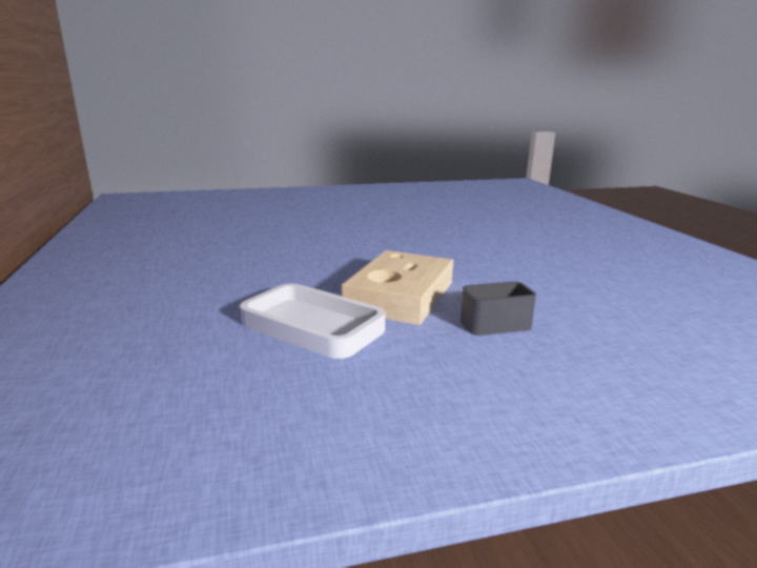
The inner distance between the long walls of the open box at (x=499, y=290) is 3.7 cm.
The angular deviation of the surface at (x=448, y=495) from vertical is 90°.
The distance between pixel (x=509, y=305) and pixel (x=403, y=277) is 13.4 cm.
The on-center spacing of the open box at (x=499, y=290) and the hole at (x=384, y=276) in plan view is 13.8 cm.
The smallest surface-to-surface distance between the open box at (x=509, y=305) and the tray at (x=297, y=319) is 8.8 cm.
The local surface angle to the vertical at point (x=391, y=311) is 0°.
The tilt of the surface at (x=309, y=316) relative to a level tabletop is 0°.
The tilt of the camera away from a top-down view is 68°.
